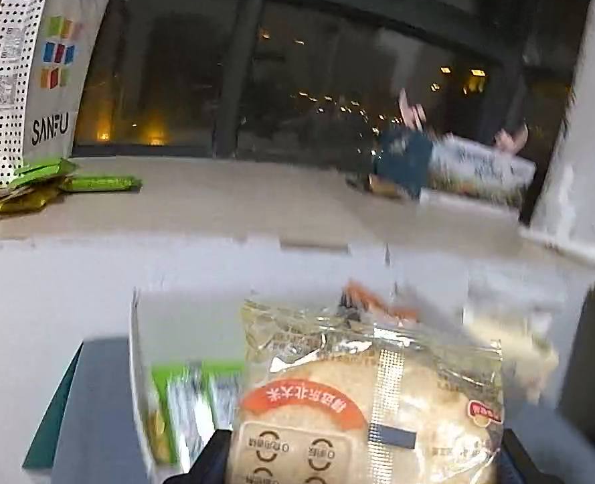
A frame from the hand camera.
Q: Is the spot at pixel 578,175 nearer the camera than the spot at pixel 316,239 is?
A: nope
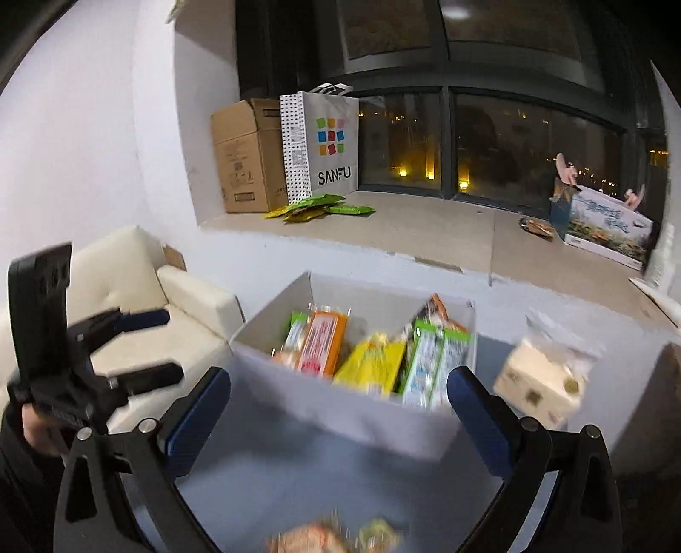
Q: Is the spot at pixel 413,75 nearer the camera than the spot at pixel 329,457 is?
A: nope
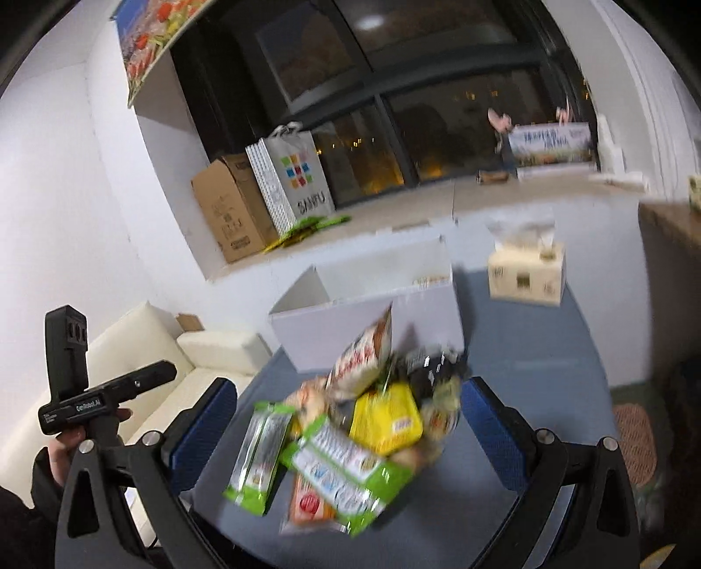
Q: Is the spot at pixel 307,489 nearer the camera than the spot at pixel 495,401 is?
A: nope
